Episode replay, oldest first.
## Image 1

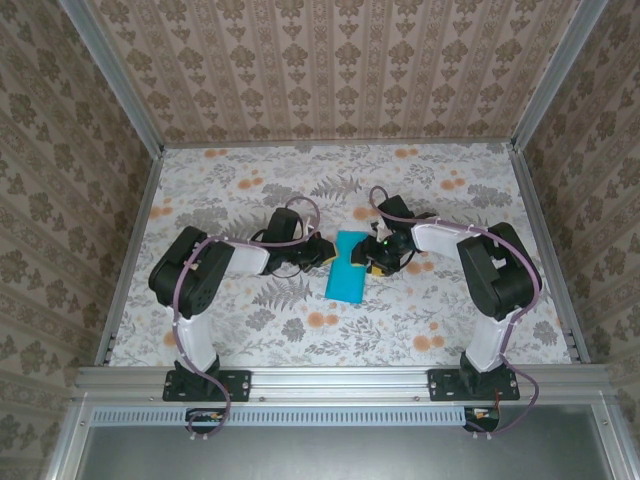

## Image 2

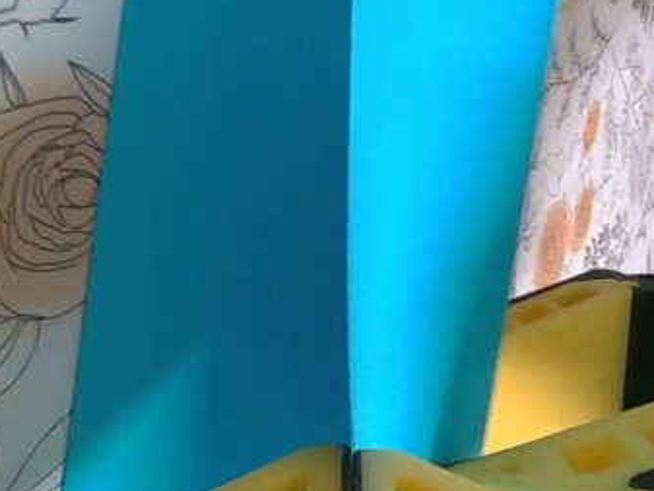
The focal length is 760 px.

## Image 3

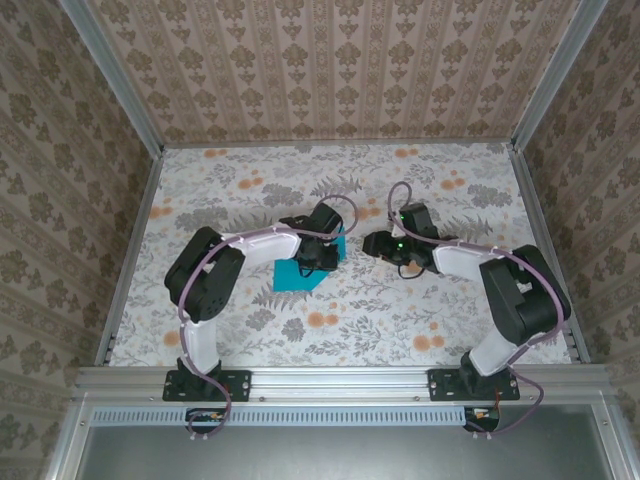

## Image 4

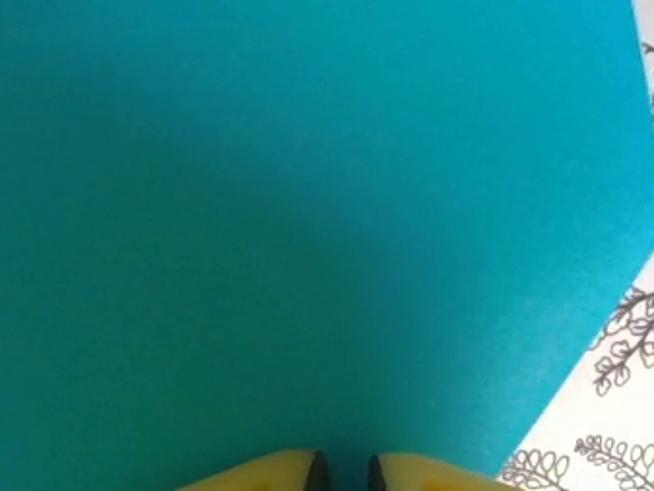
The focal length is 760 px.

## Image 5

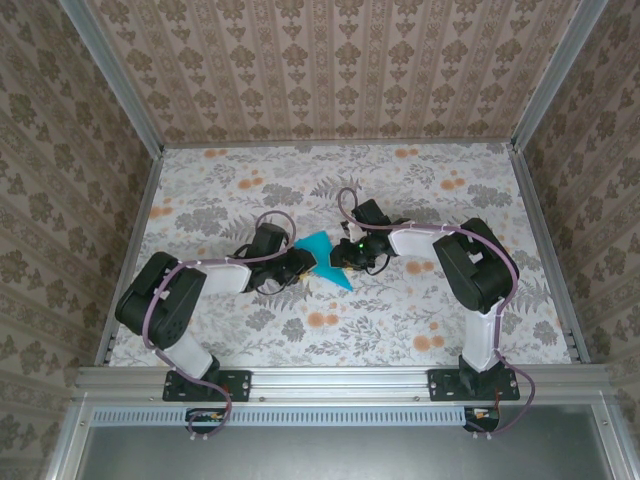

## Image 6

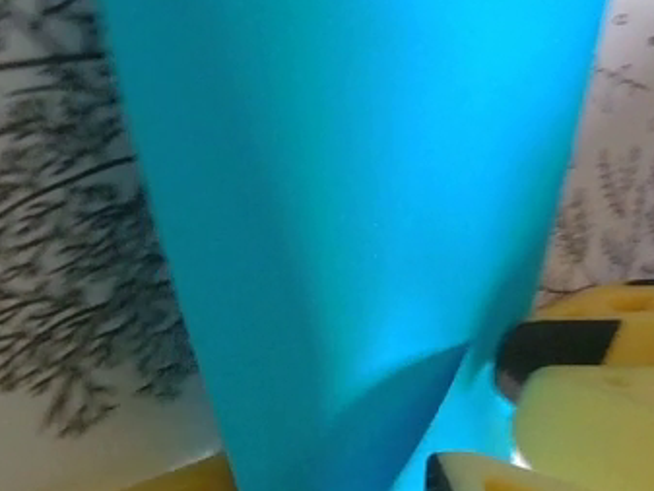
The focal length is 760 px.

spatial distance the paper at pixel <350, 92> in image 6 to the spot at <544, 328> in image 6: 76 millimetres
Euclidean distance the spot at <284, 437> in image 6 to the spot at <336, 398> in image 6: 11 millimetres
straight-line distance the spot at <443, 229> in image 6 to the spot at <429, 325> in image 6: 16 millimetres
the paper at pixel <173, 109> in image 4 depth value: 81 millimetres
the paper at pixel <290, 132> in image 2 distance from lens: 120 millimetres
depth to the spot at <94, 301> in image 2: 95 millimetres
